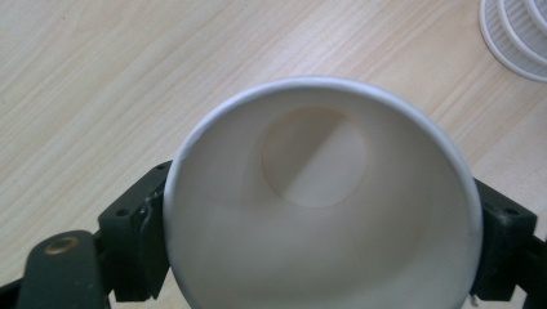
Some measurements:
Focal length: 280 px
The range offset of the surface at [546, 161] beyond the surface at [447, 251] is 8.0 centimetres.
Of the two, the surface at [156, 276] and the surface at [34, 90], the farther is the surface at [34, 90].
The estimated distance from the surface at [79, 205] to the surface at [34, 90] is 8.1 centimetres.
